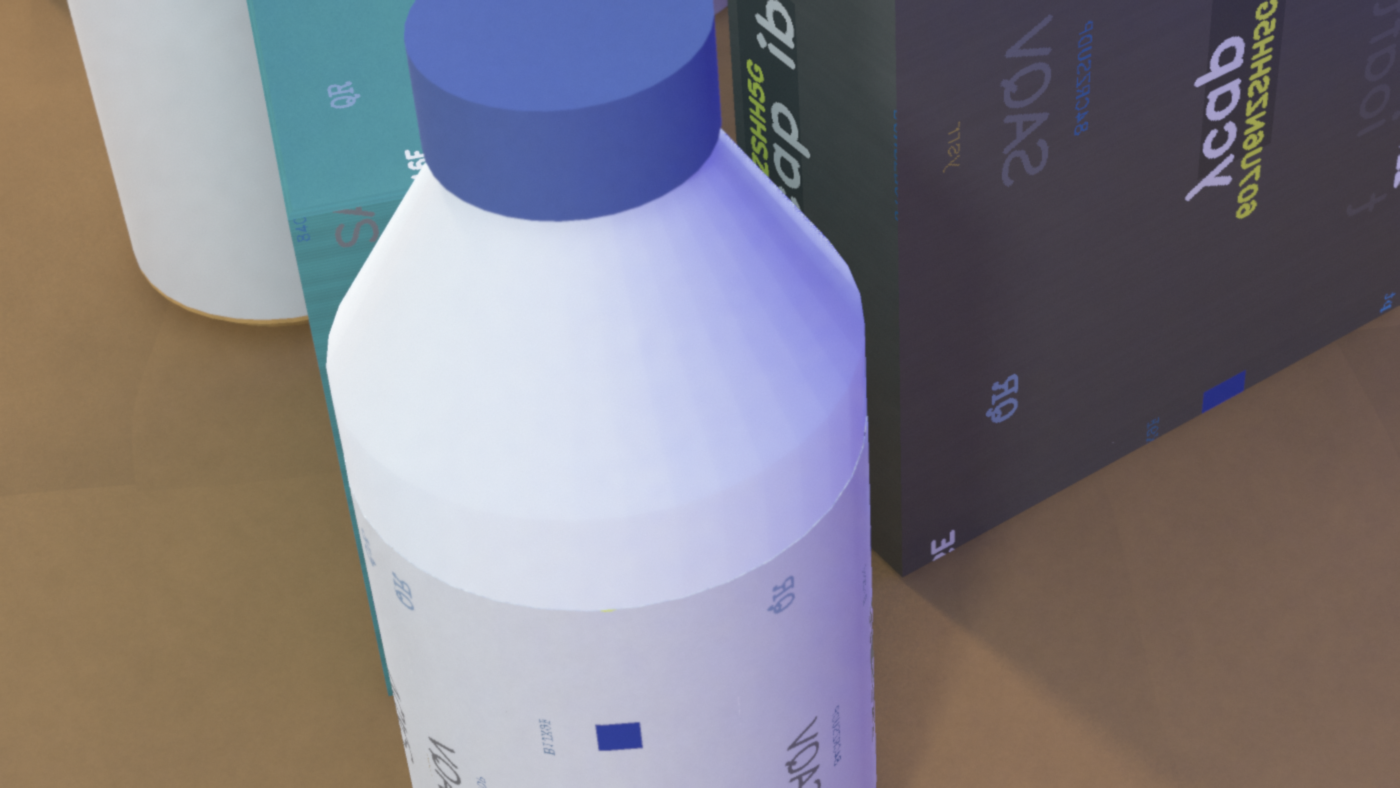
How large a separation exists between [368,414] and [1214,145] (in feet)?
0.47

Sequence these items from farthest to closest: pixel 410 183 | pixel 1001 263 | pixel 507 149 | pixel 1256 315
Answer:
1. pixel 1256 315
2. pixel 1001 263
3. pixel 410 183
4. pixel 507 149

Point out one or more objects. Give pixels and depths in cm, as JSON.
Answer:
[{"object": "bottle", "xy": [606, 423], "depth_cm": 25.6}]

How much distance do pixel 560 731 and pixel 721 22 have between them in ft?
0.74

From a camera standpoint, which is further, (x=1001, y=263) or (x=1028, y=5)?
(x=1001, y=263)

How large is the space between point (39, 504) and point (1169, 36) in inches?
7.14

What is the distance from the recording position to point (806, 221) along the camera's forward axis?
0.918ft

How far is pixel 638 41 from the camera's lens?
24.9cm

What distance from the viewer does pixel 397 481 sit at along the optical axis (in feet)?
0.87

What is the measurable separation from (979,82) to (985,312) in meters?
0.04

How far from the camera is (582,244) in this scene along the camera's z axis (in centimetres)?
25.3

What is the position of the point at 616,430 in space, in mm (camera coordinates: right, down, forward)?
(-8, 4, 256)

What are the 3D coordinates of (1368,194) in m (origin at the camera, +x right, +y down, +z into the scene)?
(0.099, -0.029, 0.387)

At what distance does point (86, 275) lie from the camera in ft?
1.43

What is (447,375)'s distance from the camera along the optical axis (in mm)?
260

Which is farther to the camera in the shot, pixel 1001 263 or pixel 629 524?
pixel 1001 263

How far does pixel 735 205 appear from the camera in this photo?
0.26m

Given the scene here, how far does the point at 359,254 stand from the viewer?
0.31 meters
